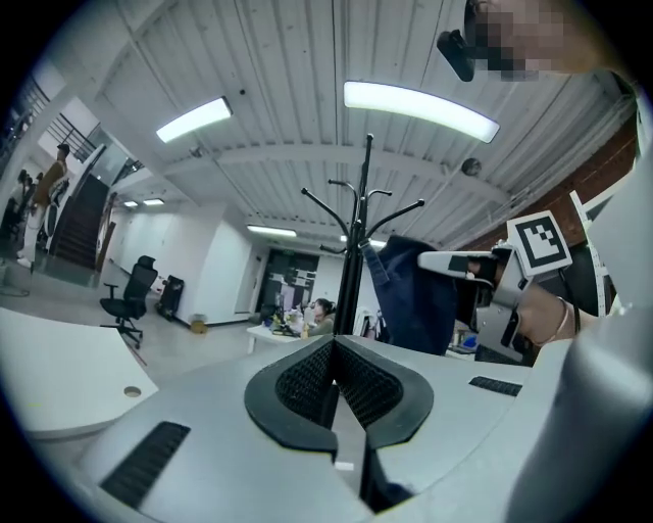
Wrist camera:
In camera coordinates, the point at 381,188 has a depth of 215.4 cm.
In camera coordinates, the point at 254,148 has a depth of 167.8 cm.
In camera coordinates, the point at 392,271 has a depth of 23.5 cm.
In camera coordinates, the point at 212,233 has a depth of 276.9 cm.
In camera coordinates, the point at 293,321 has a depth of 207.4 cm.
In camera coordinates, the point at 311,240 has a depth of 425.5 cm.
